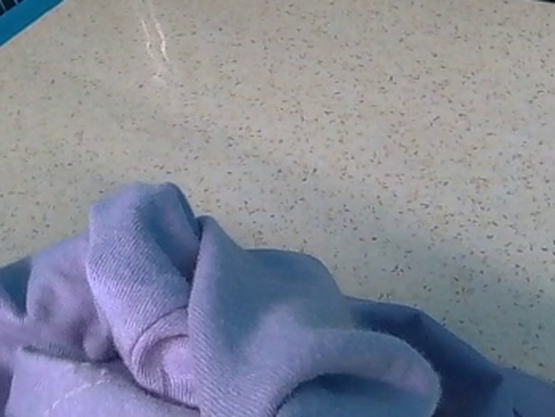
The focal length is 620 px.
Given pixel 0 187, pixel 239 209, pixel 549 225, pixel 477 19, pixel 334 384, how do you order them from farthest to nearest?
pixel 477 19 → pixel 0 187 → pixel 239 209 → pixel 549 225 → pixel 334 384

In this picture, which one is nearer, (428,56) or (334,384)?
(334,384)

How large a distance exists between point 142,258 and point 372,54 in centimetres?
48.1

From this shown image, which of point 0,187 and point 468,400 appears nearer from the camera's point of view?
point 468,400

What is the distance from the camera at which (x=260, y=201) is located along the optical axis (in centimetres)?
45.7

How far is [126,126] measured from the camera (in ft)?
1.79

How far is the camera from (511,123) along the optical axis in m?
0.47

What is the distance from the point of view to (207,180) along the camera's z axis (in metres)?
0.48

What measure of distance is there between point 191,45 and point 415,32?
212 mm

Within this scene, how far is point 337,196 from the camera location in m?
0.45

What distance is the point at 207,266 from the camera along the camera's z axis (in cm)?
10.6

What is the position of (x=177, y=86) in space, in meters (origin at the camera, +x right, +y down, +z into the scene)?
(-0.092, -0.111, 0.571)

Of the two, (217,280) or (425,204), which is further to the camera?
(425,204)

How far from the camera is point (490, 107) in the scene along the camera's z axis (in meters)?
0.49

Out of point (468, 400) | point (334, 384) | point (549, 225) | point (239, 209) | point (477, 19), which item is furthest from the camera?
point (477, 19)

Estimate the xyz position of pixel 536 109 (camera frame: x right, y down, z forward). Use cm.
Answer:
(19.1, -7.3, 47.9)

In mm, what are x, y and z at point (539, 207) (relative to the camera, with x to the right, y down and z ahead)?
(169, 0, 415)

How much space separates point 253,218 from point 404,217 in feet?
0.34

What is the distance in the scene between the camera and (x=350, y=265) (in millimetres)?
407

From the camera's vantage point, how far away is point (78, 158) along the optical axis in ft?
1.72

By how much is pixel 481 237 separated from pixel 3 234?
35.1 centimetres

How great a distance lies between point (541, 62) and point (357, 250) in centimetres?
23.4

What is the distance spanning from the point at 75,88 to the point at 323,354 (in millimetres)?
566
